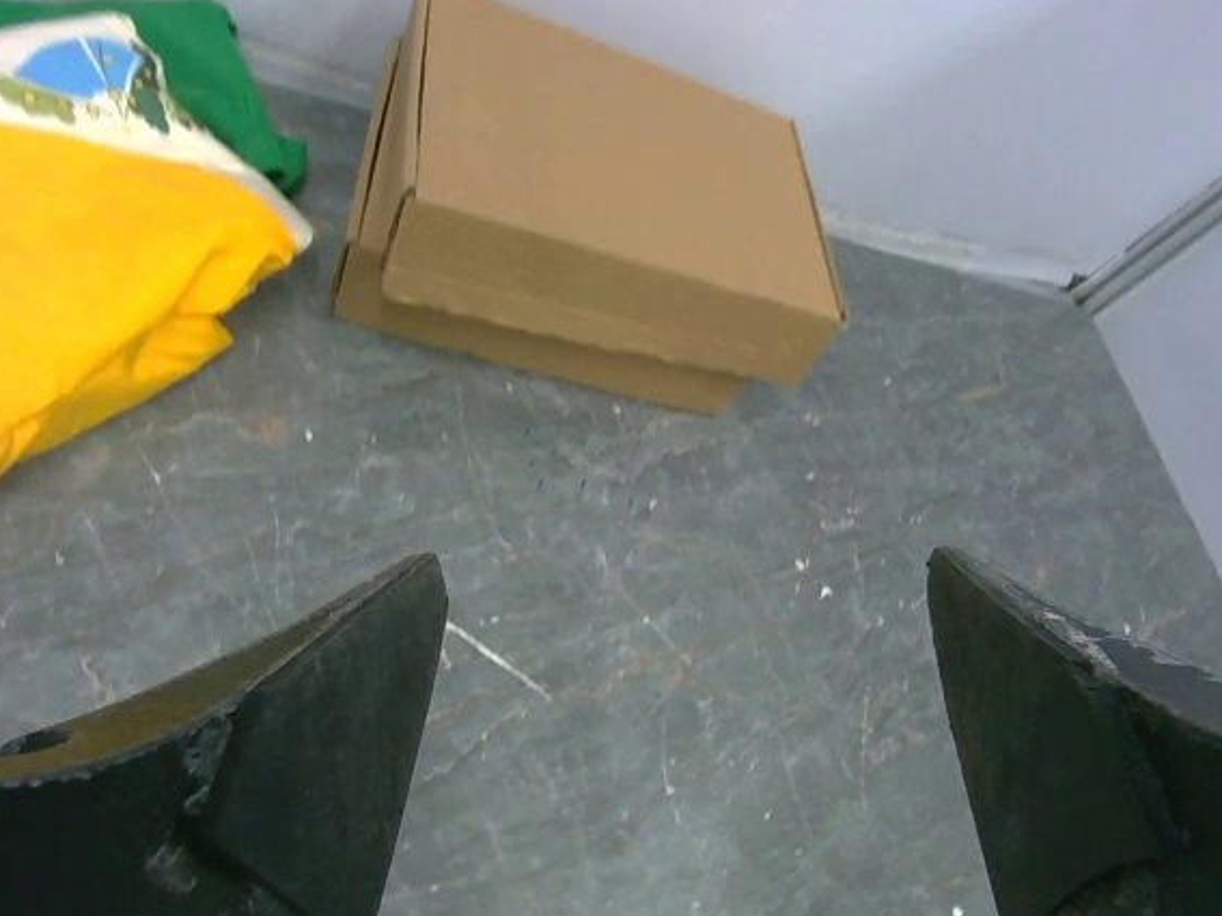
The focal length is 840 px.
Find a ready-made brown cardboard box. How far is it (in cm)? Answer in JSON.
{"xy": [576, 212], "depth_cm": 43.6}
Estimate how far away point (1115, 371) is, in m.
0.924
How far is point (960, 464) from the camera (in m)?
0.703
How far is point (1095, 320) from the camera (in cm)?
99.2
